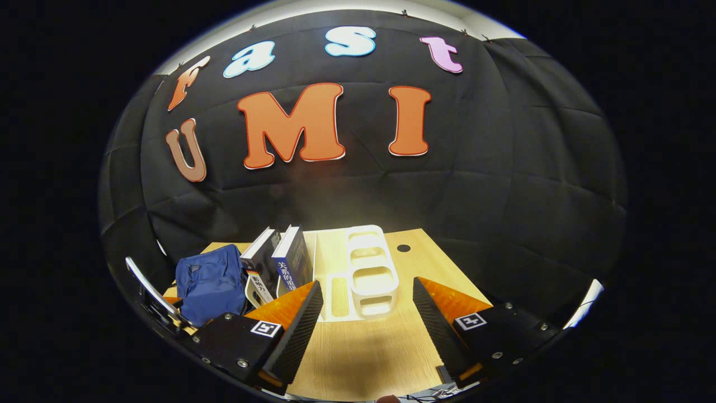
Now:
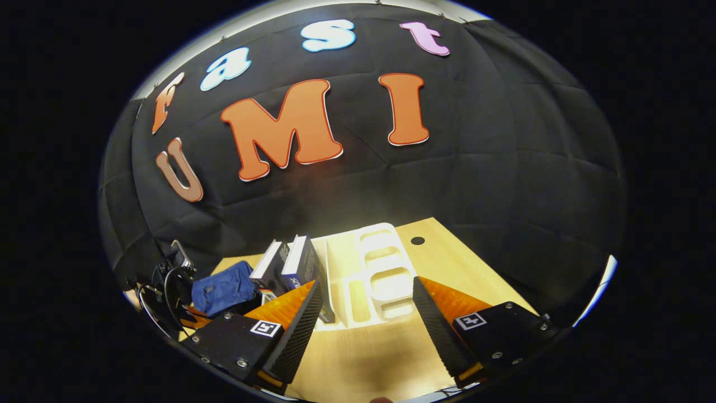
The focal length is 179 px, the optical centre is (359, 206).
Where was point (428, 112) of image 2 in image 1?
[430, 127]
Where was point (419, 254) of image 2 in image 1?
[403, 260]
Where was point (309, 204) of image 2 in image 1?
[305, 199]
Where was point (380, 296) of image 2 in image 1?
[361, 292]
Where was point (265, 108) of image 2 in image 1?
[280, 104]
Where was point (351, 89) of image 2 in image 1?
[362, 96]
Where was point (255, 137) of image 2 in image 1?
[266, 130]
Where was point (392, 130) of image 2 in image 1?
[393, 140]
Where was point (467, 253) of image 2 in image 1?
[449, 263]
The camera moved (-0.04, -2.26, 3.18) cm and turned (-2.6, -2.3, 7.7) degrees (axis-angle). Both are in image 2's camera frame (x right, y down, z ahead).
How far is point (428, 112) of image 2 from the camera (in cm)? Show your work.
Match in image 1: (430, 127)
Lens distortion: too large to triangulate
Depth by eye ~ 54.1 cm
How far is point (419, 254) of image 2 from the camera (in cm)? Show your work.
Match in image 1: (403, 260)
Lens distortion: too large to triangulate
Depth by eye ~ 59.8 cm
